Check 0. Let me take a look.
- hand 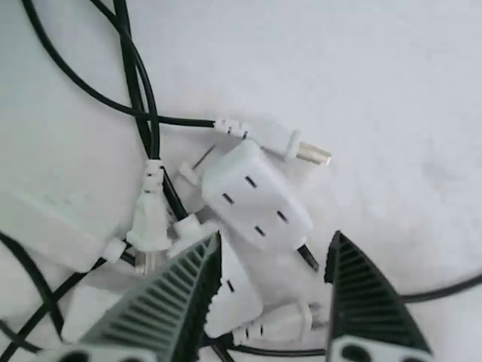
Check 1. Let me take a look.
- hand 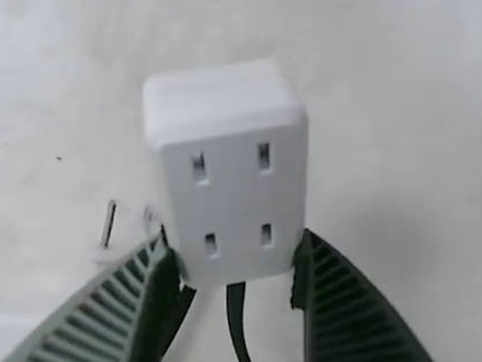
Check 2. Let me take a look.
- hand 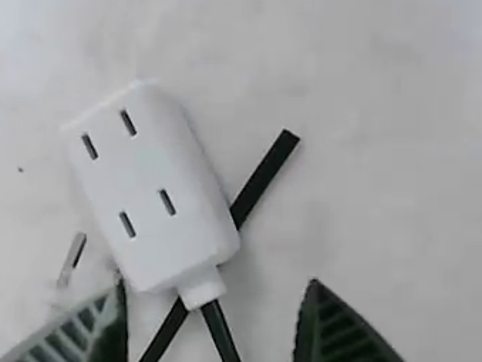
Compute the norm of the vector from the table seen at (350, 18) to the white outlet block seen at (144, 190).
About 65 millimetres
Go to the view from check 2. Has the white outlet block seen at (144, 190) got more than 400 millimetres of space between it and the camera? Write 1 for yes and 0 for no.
0
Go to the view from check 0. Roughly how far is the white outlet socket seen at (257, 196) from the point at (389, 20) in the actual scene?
About 87 millimetres
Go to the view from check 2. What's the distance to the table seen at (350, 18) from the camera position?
About 156 millimetres
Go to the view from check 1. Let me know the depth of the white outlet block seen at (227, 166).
About 102 millimetres
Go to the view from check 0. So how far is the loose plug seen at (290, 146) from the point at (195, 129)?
About 40 millimetres
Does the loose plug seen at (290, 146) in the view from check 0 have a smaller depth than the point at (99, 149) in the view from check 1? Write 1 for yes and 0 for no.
1
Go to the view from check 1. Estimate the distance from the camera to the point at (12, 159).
About 174 millimetres
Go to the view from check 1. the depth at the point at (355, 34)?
About 144 millimetres
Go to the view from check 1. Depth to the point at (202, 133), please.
About 97 millimetres
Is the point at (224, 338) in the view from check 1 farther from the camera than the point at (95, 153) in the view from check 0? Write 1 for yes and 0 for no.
1
